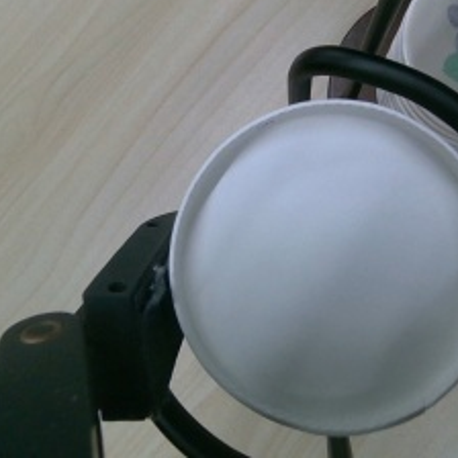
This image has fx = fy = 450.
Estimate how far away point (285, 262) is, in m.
0.077
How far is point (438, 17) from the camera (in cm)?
13.9
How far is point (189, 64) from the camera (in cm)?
23.1
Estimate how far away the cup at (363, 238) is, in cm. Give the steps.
True size ≈ 5.7 cm
Endpoints: (219, 383), (452, 150)
Apparent size = sqrt((452 - 219)^2 + (383 - 150)^2) = 330 px
Depth = focal length * true size / apparent size = 450 * 5.7 / 330 = 7.8 cm
